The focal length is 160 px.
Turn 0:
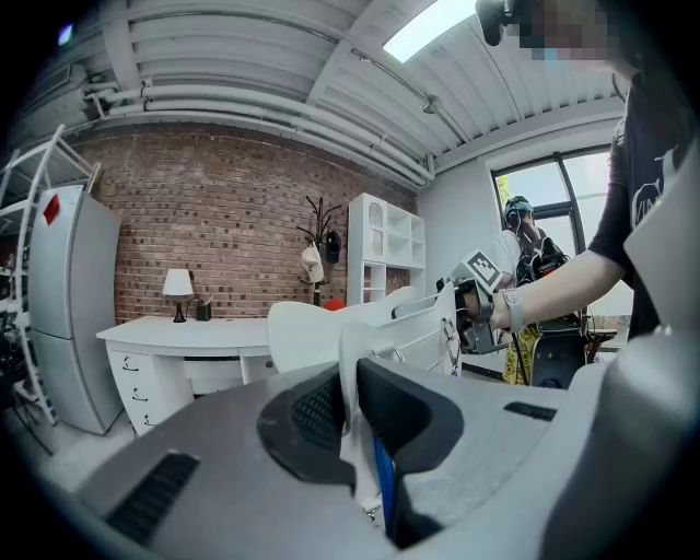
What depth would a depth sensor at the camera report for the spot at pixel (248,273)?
~1.24 meters
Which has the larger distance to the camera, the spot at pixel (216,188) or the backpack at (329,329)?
The spot at pixel (216,188)
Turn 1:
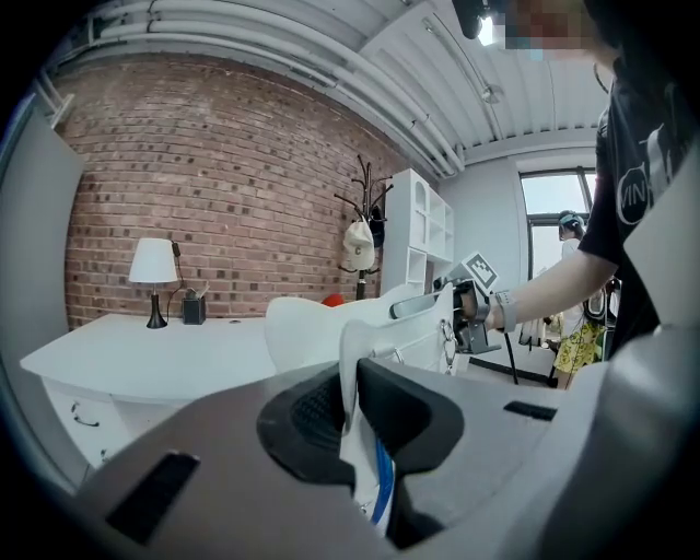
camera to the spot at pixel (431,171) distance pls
~1.97 meters
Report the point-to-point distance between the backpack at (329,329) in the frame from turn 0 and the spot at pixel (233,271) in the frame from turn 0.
~1.39 meters
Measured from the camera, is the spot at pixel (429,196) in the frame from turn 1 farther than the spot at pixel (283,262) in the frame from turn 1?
Yes
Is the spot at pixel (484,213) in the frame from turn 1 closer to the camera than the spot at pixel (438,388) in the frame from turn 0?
No
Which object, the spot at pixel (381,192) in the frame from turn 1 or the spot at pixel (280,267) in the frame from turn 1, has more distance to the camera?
The spot at pixel (381,192) in the frame from turn 1
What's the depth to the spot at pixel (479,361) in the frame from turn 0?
~1.54 meters
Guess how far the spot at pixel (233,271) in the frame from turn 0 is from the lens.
~1.17 meters
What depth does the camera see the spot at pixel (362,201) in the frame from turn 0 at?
~1.47 meters
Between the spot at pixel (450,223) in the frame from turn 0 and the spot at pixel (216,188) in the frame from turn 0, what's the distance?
~2.61 meters
